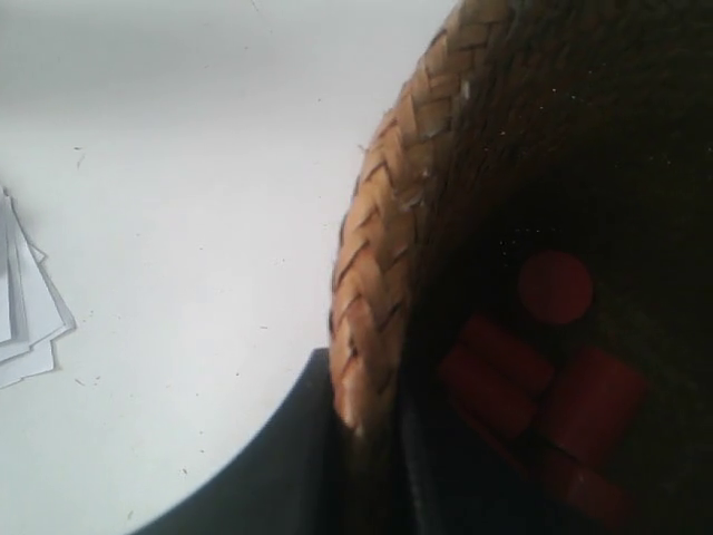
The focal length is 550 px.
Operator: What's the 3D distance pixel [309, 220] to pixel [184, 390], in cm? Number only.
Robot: 13.3
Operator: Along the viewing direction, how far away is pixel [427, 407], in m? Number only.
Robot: 0.091
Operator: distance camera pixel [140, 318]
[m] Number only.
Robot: 0.353
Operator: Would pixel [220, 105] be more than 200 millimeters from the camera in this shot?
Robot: Yes.
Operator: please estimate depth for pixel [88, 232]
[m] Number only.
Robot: 0.373
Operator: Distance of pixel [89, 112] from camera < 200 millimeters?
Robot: No.
